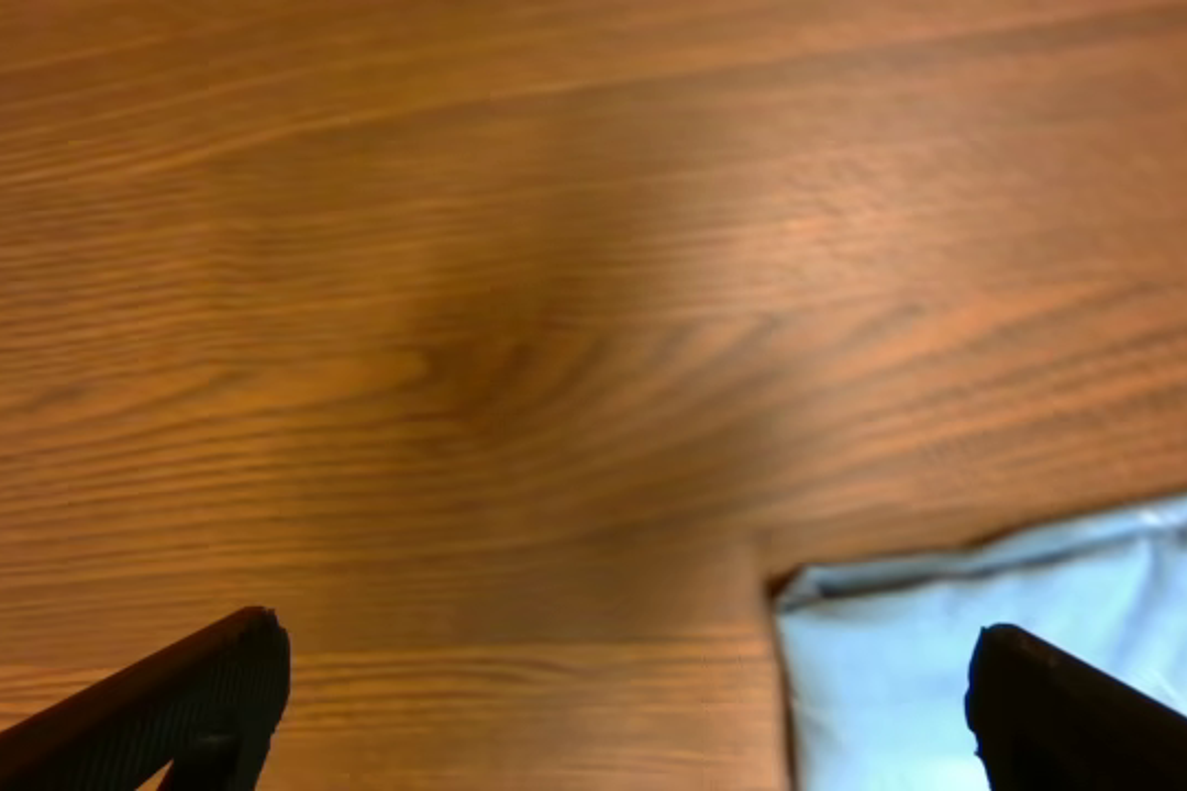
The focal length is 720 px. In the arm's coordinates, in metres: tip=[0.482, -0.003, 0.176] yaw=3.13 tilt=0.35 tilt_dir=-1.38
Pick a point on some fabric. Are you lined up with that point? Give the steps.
Fabric: at (1174, 589)
Spot straight below the gripper: (665, 431)
Offset right in the picture ≈ 0.184 m
Offset up in the picture ≈ -0.051 m
Picture right, in the arm's axes = (cos(yaw), sin(yaw)) = (cos(3.13), sin(3.13)) = (-1.000, 0.012)
Picture up, in the arm's axes = (-sin(yaw), cos(yaw)) = (-0.012, -1.000)
Move = offset right × picture right + offset up × picture up = 0.184 × (-1.000, 0.012) + (-0.051) × (-0.012, -1.000) = (-0.183, 0.053) m
Goal = tip + move = (0.482, -0.003) + (-0.183, 0.053) = (0.299, 0.050) m
Distance to move = √((-0.183)² + 0.053²) = 0.191 m
Lined up (within 0.02 m)? 0.191 ≥ 0.02, so no
